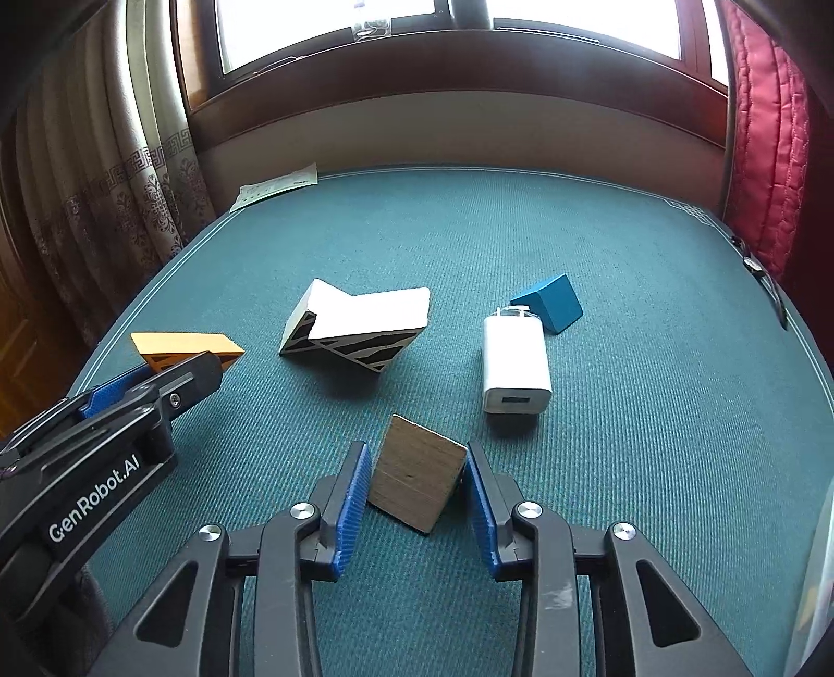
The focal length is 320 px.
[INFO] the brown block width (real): 0.030 metres
